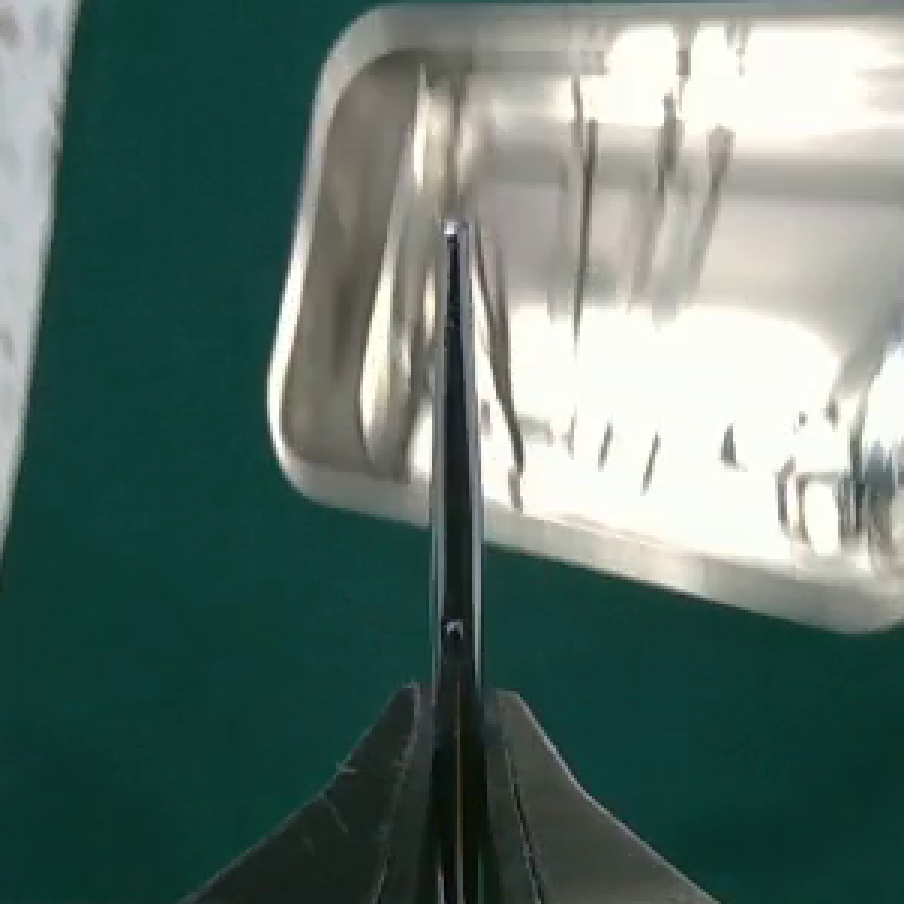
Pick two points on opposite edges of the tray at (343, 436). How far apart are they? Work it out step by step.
Physical span ≈ 17.5 cm
Edge pixels: (595, 569), (713, 1)
Span in pixels = √((713 − 595)² + (569 − 1)²) = 580 px
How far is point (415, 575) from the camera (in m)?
0.441
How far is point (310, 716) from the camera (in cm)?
46.8
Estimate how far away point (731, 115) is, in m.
0.377
